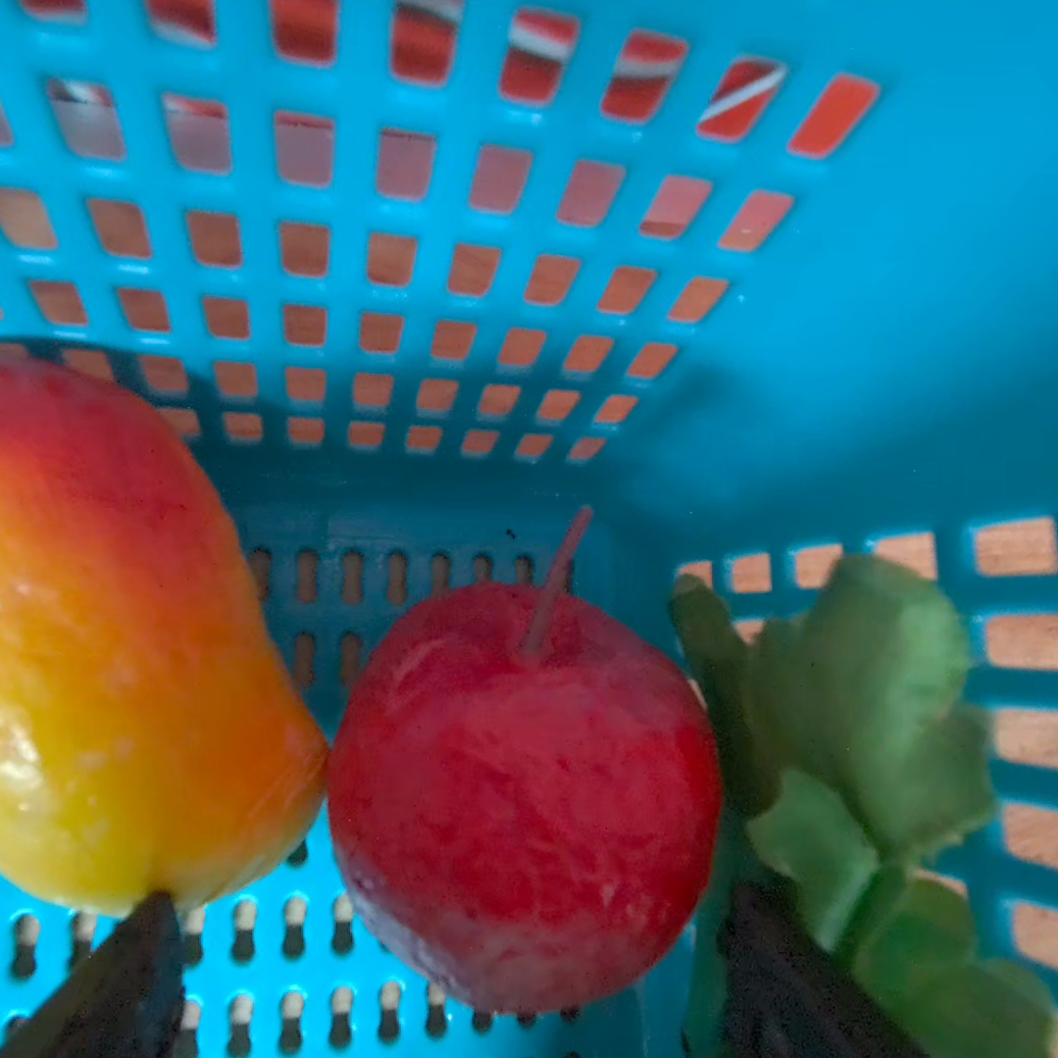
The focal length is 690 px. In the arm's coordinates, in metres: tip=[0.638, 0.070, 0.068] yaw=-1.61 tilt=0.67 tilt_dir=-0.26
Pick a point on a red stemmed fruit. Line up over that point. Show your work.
Red stemmed fruit: pixel (518, 798)
Where the gripper would land: (448, 921)
Gap right in the picture ~ 0.006 m
Gap up in the picture ~ 0.017 m
Picture right, in the arm's axes = (cos(yaw), sin(yaw)) = (cos(-1.61), sin(-1.61)) = (-0.039, -0.999)
Picture up, in the arm's axes = (-sin(yaw), cos(yaw)) = (0.999, -0.039)
Move = gap right * picture right + gap up * picture up = 0.006 * (-0.039, -0.999) + 0.017 * (0.999, -0.039) = (0.017, -0.007) m
Goal = tip + move = (0.638, 0.070) + (0.017, -0.007) = (0.655, 0.063) m
Length of the move = sqrt(0.017**2 + (-0.007)**2) = 0.018 m
Lined up already (within 0.02 m)? 0.018 < 0.02, so yes
